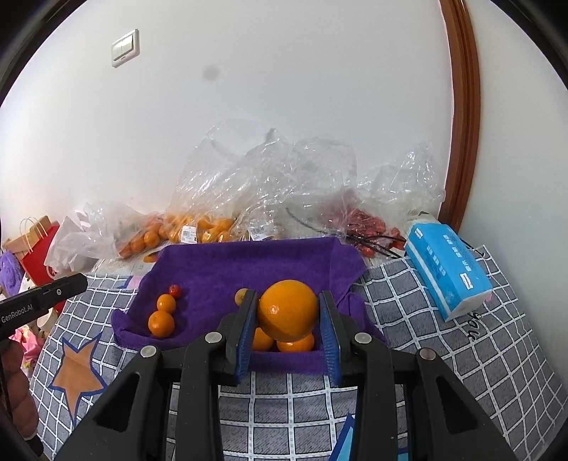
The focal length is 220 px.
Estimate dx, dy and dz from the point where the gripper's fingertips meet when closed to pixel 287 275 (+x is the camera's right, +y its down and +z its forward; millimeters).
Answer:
(-3, 18, 218)

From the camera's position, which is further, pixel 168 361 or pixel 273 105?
pixel 273 105

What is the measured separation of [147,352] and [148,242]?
0.471 meters

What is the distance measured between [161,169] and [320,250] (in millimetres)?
416

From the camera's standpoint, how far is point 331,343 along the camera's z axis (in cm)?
7.8

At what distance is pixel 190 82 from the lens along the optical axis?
0.334m

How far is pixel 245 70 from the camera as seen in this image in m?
0.331

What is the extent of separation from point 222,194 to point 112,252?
275mm

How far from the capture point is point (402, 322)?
251 mm

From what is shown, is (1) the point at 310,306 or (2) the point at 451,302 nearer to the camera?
(1) the point at 310,306

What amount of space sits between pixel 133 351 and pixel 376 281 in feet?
1.278

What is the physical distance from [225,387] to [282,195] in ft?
0.981

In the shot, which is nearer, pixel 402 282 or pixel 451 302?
pixel 451 302

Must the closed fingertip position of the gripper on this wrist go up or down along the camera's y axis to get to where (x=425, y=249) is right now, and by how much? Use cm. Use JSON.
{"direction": "up", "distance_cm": 2.4}

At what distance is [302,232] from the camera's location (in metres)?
0.394

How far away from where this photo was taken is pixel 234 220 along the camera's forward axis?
447 millimetres

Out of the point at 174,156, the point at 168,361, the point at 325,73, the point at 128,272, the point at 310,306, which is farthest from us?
the point at 174,156

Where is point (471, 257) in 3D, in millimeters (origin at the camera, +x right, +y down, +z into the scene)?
(283, 24, 248)

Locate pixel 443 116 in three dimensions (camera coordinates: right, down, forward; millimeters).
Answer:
(372, -300, 362)

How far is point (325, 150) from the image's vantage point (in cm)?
26.8

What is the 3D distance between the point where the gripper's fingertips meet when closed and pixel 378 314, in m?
0.198

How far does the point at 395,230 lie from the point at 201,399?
16.39 inches

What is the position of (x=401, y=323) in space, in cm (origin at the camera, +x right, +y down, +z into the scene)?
(15.1, 11.0, 25.1)

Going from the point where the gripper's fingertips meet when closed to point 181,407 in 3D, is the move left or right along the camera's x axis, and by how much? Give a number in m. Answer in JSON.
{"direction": "left", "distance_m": 0.030}

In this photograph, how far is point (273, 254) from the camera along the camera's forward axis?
14.65 inches

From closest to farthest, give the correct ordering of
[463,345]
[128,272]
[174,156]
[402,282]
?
[463,345], [402,282], [128,272], [174,156]

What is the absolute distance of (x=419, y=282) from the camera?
284 mm
